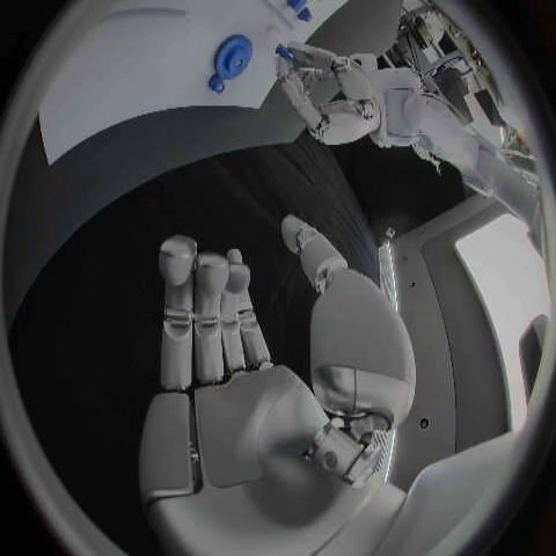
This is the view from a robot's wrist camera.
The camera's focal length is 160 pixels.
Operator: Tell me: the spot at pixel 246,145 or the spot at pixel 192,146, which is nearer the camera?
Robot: spot at pixel 192,146
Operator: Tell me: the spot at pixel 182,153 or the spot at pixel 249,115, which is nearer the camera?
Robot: spot at pixel 182,153
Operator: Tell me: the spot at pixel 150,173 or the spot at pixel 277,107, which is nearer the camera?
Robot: spot at pixel 150,173
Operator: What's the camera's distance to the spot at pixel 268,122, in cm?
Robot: 37.5
